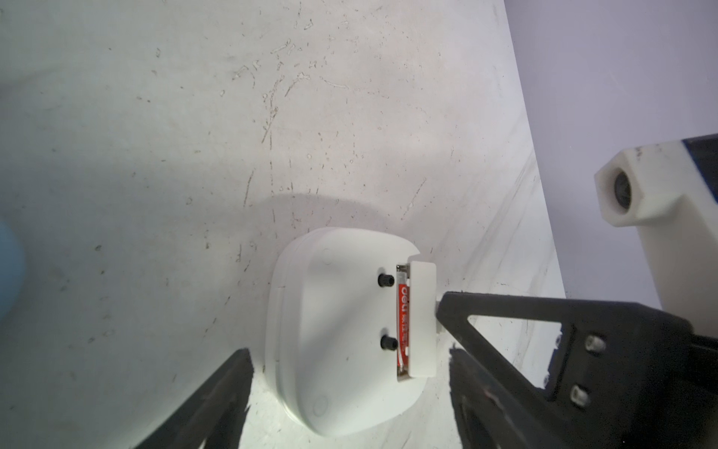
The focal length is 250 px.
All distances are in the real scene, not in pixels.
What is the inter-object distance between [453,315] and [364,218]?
0.271ft

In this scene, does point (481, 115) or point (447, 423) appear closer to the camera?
point (447, 423)

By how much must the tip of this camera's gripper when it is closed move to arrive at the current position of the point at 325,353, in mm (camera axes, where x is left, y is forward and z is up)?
(12, 16, -4)

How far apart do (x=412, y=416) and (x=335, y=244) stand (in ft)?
0.498

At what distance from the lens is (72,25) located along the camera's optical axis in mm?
104

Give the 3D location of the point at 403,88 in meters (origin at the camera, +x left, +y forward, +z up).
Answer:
(-0.047, 0.235, 0.116)

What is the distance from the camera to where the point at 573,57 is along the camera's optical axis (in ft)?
1.440

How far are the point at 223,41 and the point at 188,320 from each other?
139 mm

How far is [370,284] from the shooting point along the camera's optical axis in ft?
0.427

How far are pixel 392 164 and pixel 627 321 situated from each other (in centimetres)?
15.8

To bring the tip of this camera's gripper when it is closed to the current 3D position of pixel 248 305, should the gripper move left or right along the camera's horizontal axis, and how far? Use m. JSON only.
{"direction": "left", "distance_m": 0.054}

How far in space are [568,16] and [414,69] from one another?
16.37 inches

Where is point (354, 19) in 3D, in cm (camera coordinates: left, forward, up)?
(-0.1, 20.8, 15.6)

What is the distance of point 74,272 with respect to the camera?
3.76 inches

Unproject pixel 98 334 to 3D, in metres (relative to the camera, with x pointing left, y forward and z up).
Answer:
(0.099, 0.097, -0.041)

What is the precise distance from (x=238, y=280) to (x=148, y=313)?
37 mm

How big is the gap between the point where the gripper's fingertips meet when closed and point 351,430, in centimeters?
4.4

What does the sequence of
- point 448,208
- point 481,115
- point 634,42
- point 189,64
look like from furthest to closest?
point 634,42 → point 481,115 → point 448,208 → point 189,64

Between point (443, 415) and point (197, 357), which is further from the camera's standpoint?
point (443, 415)

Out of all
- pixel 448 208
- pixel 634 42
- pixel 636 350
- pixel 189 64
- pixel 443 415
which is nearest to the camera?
pixel 636 350

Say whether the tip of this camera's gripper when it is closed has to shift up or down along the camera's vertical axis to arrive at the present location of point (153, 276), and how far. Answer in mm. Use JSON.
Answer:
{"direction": "up", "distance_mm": 28}

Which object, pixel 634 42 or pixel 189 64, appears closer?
pixel 189 64

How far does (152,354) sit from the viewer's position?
10.6 centimetres

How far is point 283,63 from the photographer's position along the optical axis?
16.2 centimetres

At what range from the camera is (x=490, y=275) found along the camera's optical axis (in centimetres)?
28.6

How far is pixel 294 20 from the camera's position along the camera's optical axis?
0.563ft

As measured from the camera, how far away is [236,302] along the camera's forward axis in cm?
12.8
